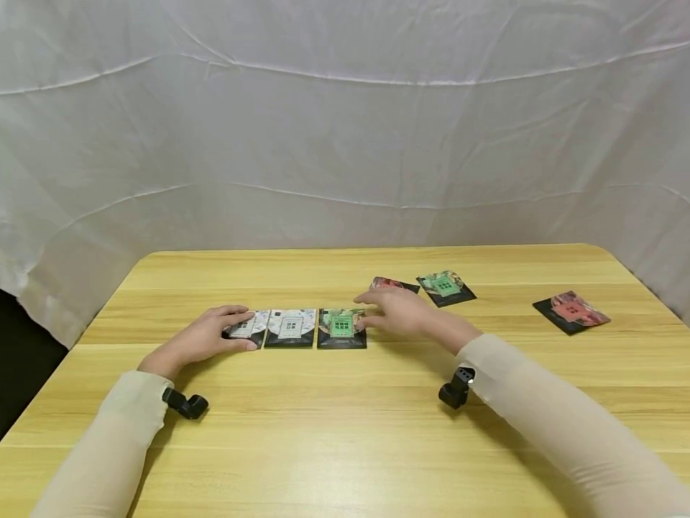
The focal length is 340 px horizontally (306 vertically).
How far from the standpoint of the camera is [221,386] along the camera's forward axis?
505 mm

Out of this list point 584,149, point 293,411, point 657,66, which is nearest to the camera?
point 293,411

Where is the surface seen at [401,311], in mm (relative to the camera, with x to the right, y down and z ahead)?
(81, 82, 492)

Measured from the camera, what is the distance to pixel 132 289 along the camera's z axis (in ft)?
2.181

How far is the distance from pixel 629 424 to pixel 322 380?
40.1 cm

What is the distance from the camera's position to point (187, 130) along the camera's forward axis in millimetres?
596

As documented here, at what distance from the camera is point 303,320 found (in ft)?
1.964

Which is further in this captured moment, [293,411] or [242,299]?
[242,299]

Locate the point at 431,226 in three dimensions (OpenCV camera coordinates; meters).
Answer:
(0.185, -0.077, 0.742)

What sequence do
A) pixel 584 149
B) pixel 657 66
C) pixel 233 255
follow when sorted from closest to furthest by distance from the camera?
pixel 657 66
pixel 584 149
pixel 233 255

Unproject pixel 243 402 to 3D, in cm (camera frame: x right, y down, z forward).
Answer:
(-14.5, 22.5, 48.3)

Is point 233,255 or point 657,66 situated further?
point 233,255

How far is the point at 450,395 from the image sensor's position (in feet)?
1.441

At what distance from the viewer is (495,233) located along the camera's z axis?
75.2 cm

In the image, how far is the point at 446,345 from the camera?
455mm

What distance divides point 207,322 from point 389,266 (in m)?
0.375

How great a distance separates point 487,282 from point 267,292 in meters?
0.428

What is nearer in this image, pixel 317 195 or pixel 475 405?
pixel 475 405

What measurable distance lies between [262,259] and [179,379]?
30.6cm

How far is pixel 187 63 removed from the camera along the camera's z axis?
1.714 feet

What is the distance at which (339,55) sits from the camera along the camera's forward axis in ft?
1.701

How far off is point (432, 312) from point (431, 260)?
0.269 meters

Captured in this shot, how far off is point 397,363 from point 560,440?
0.753 ft
